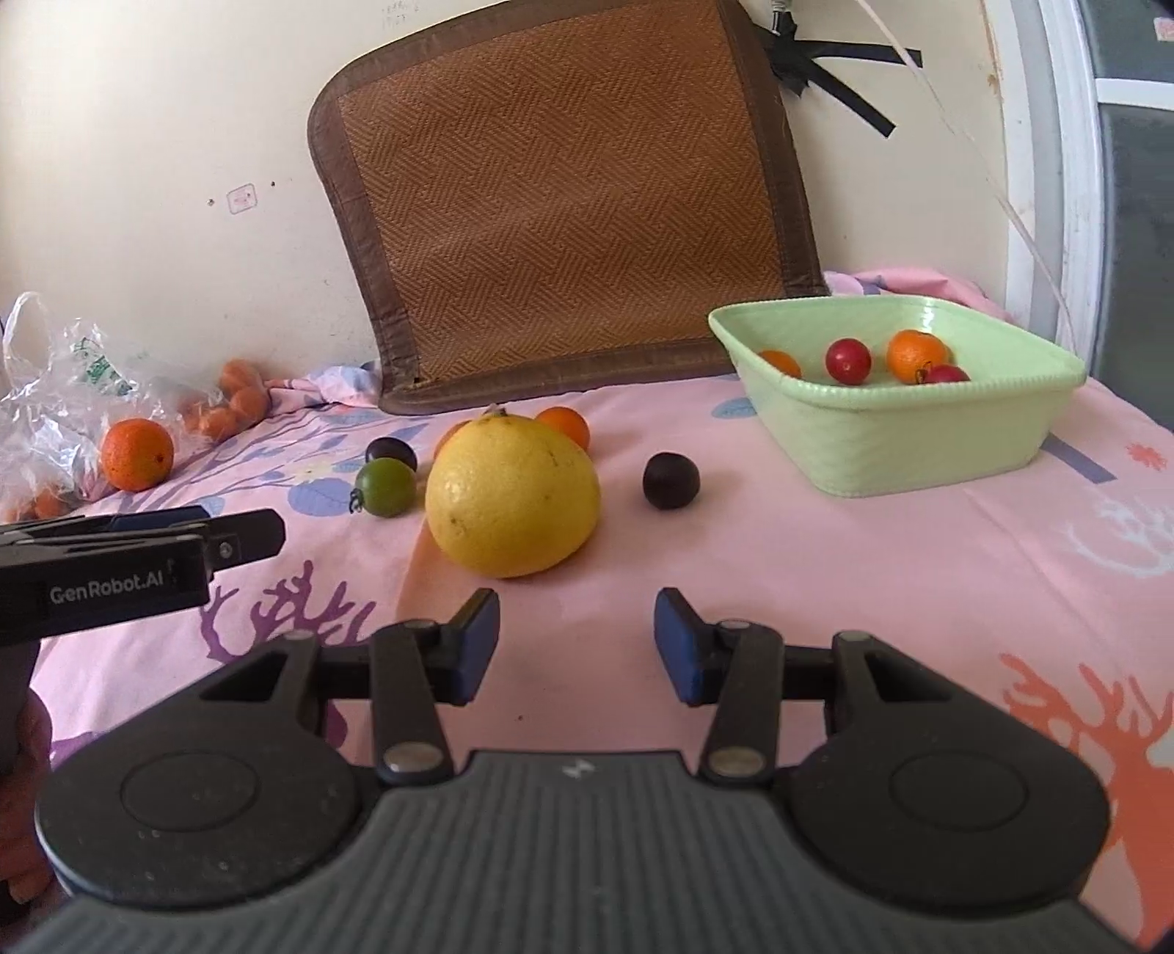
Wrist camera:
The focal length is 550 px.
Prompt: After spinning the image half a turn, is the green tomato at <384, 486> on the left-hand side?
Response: No.

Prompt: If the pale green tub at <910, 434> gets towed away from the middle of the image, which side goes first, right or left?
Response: Right.

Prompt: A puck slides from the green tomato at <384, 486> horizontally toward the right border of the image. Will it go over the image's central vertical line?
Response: Yes.

